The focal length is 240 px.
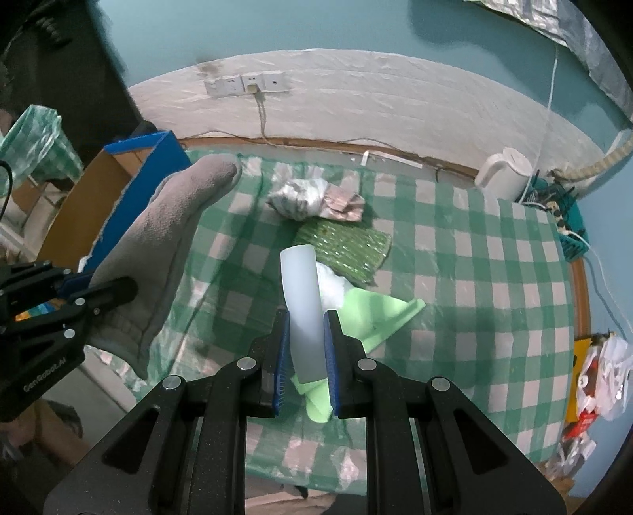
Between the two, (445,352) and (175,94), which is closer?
(445,352)

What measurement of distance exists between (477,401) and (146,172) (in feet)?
1.625

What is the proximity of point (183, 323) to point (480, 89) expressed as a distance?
2.994 feet

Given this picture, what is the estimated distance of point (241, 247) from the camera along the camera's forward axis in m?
0.302

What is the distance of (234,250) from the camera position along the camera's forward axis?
0.300 m

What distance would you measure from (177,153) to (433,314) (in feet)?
1.339

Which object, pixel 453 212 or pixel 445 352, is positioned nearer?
pixel 445 352

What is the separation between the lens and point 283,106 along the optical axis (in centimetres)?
77.3

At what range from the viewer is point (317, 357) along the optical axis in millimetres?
111

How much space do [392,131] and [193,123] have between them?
86.0 centimetres

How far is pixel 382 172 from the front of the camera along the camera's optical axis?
318mm

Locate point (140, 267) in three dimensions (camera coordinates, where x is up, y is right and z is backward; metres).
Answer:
(-0.008, -0.111, -0.138)

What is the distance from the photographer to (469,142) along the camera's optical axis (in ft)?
2.127

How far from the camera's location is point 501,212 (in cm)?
27.8

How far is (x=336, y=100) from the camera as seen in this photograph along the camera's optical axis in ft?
2.284

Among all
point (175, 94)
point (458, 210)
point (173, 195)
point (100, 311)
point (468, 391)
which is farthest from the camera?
point (175, 94)

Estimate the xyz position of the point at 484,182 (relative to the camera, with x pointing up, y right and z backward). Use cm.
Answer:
(23.0, 55.4, -58.6)
